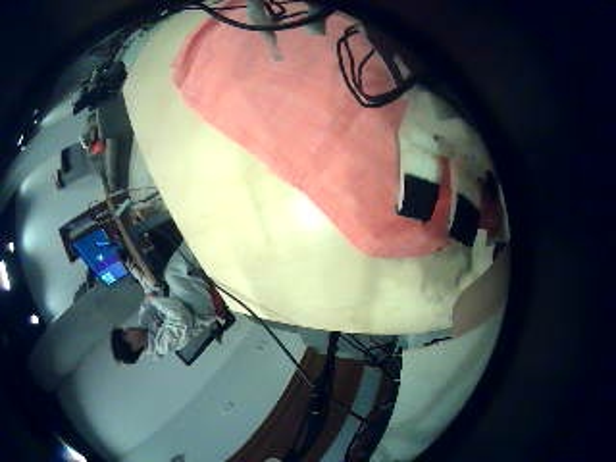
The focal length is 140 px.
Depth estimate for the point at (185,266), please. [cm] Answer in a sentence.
In this image, the depth of the point at (185,266) is roughly 92 centimeters.
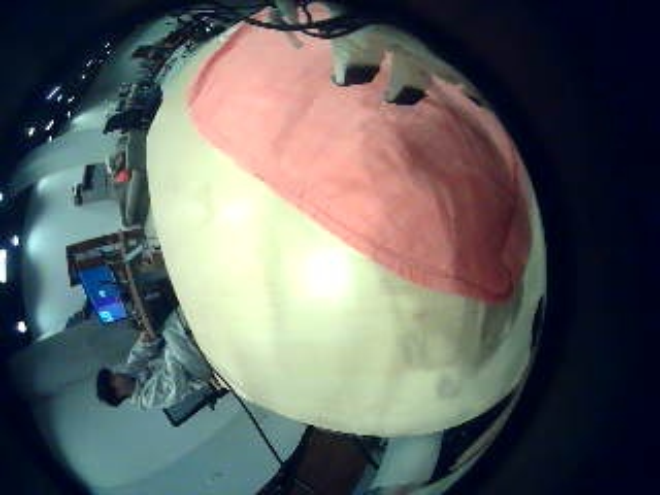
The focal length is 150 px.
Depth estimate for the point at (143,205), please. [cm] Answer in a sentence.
In this image, the depth of the point at (143,205) is roughly 250 centimeters.
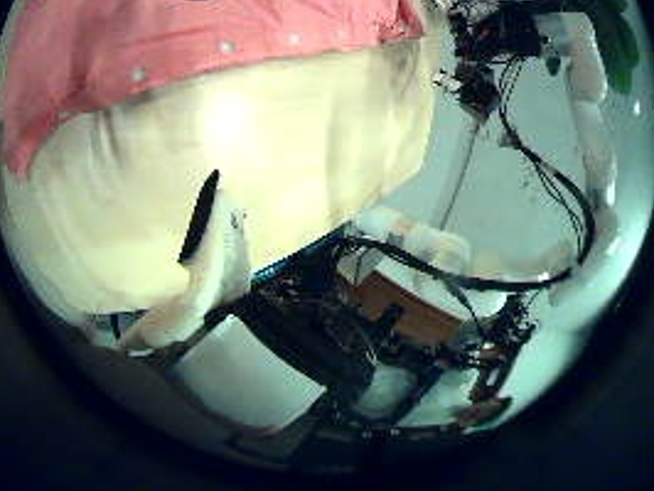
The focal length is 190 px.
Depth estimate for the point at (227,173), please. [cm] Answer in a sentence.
In this image, the depth of the point at (227,173) is roughly 18 centimeters.
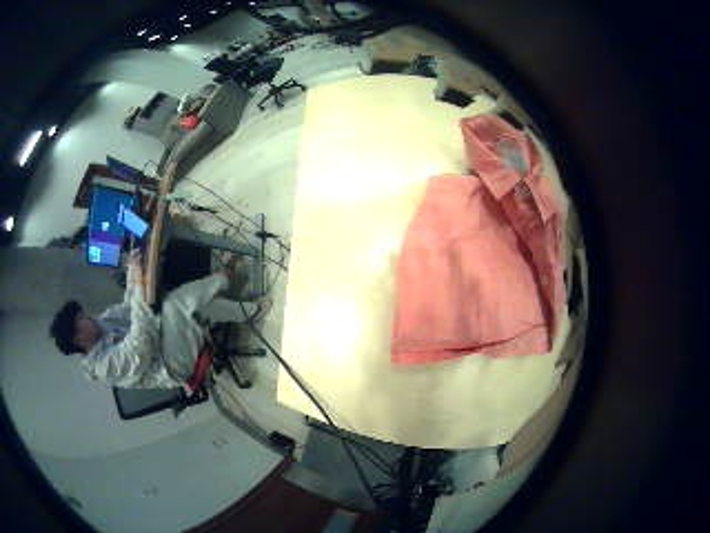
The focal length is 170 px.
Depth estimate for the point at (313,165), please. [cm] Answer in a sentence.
In this image, the depth of the point at (313,165) is roughly 25 centimeters.
